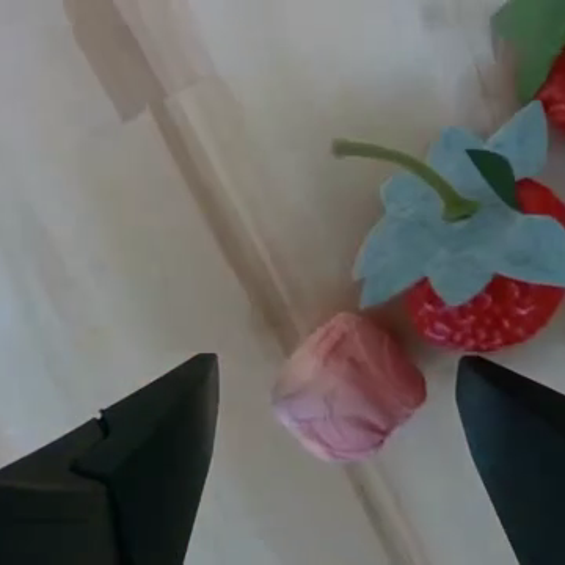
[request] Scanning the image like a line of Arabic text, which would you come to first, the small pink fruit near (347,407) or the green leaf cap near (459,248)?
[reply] The green leaf cap
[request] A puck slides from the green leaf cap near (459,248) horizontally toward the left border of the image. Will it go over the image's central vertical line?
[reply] Yes
